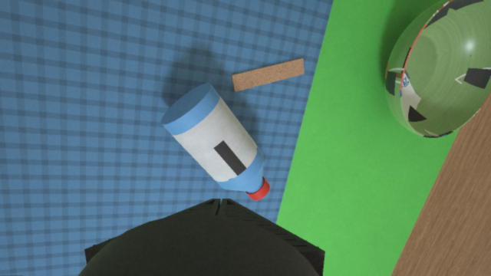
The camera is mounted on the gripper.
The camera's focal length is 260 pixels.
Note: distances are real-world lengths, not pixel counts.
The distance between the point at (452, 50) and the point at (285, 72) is 271 mm.
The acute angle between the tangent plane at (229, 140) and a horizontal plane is 19°.
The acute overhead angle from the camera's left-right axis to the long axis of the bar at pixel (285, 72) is 10°.
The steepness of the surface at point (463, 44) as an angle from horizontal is 45°.
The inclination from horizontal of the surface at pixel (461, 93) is 57°.
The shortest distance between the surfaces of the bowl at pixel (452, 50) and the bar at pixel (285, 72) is 107 mm.
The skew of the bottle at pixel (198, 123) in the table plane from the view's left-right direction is 55°.
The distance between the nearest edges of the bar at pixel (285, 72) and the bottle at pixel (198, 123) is 28 mm.
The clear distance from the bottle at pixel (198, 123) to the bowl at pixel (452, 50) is 182 mm.
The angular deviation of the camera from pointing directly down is 28°.
